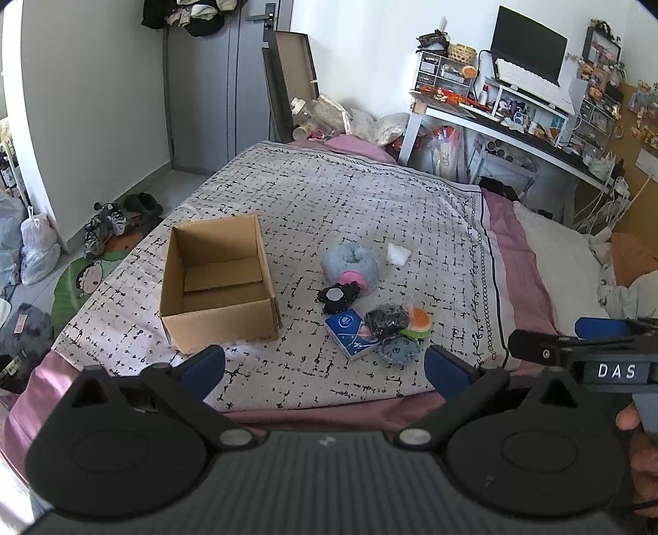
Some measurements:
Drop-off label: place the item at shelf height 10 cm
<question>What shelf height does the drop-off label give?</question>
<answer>The label gives a shelf height of 10 cm.</answer>
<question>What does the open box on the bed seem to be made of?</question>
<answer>Brown cardboard</answer>
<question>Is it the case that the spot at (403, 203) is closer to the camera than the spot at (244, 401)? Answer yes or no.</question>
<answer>no</answer>
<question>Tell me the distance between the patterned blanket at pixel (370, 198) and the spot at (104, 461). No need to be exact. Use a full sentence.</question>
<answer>The distance from the patterned blanket at pixel (370, 198) to the spot at (104, 461) is 0.76 metres.</answer>
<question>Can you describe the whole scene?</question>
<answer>A bed with a patterned cover fills the middle of a cluttered bedroom, holding an open box and a small group of assorted items. Behind it are a desk with a monitor and a grey door, and shoes and bags sit on the floor to the left. Black gripper parts fill the bottom of the view.</answer>
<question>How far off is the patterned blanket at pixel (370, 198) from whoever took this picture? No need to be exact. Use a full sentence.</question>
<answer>From the viewpoint of this photo, the patterned blanket at pixel (370, 198) is 0.75 metres away.</answer>
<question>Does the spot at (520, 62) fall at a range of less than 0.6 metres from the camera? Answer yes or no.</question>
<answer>no</answer>
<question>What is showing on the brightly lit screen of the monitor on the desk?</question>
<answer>Nothing is showing, because the monitor's screen is dark.</answer>
